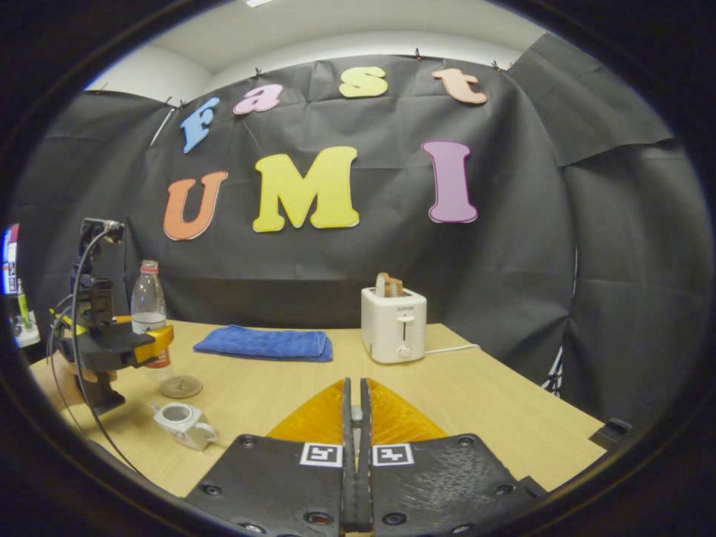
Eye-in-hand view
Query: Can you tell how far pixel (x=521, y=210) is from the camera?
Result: 0.602 meters
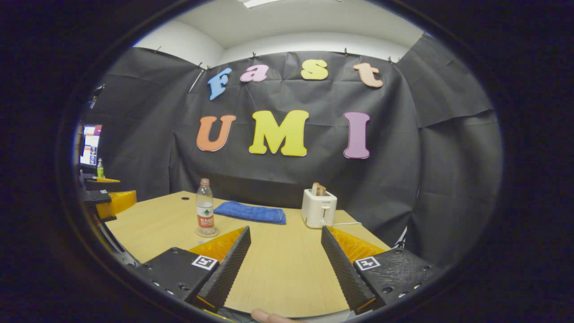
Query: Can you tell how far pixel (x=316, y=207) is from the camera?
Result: 0.574 meters
